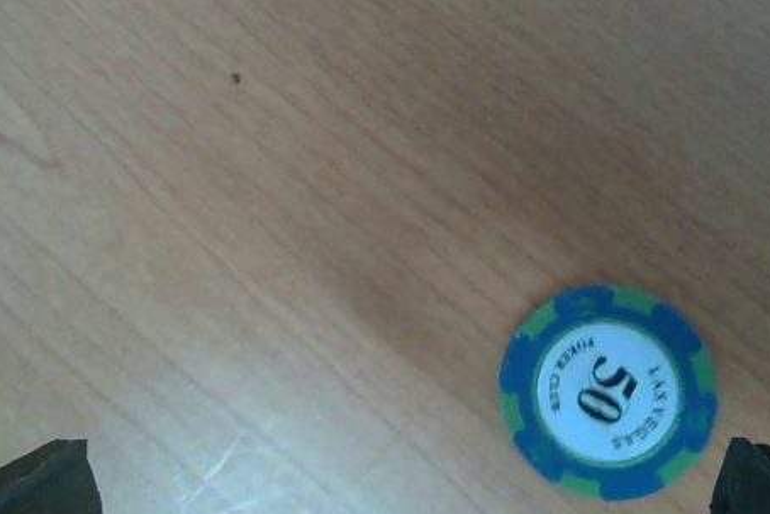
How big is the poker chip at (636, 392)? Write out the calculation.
Physical size ≈ 3.9 cm
Endpoints: (501, 392), (716, 392)
Apparent size = 716 - 501 = 215 px
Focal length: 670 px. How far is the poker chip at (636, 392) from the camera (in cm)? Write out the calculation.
Depth = focal length * physical size / apparent size = 670 * 3.9 / 215 = 12.2 cm
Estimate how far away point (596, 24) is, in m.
0.126
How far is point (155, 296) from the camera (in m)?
0.148
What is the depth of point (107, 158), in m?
0.148
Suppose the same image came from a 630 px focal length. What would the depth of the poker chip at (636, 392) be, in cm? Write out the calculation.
Depth = focal length * physical size / apparent size = 630 * 3.9 / 215 = 11.4 cm
